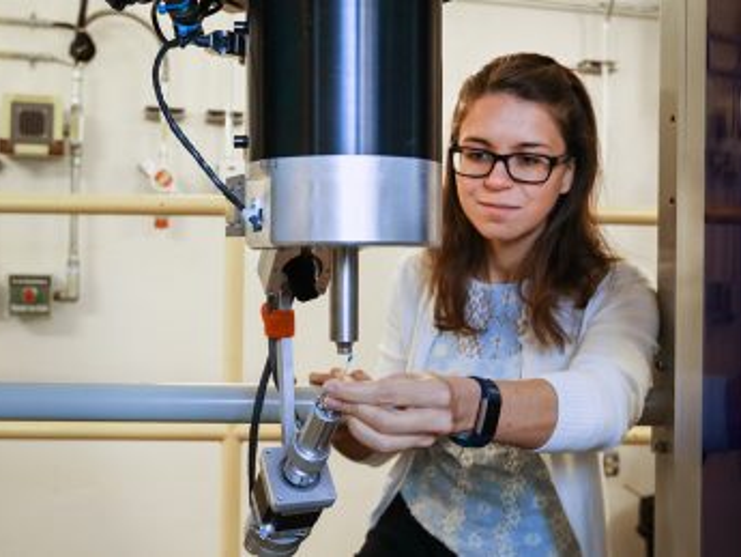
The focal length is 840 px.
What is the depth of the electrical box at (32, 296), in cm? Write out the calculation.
Edges: (7, 293), (52, 293)
Physical span ~ 12.0 cm
Span in pixels = 52 - 7 = 45 px
Distance from the camera = focal length * physical span / span in pixels = 840 * 12.0 / 45 = 224.0 cm
